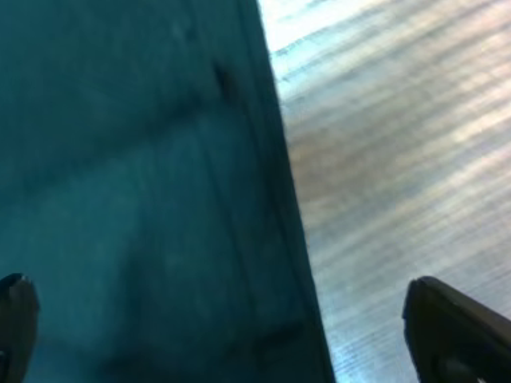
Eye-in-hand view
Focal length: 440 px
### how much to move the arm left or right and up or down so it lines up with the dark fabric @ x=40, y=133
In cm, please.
Left by 6.9 cm, up by 0.5 cm

